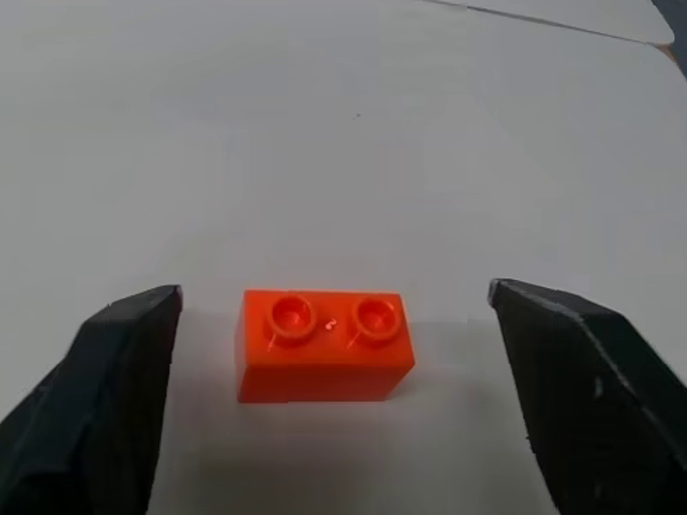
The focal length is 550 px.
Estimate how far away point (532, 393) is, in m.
0.09
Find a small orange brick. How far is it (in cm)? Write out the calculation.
Position in the image: (325, 360)
Endpoints: (239, 346), (412, 346)
Size in pixels = 412 - 239 = 173 px
Real size ~ 3.4 cm
Distance = focal length * real size / size in pixels = 550 * 3.4 / 173 = 10.8 cm
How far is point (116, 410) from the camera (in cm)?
6.6
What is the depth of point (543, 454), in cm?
8.3
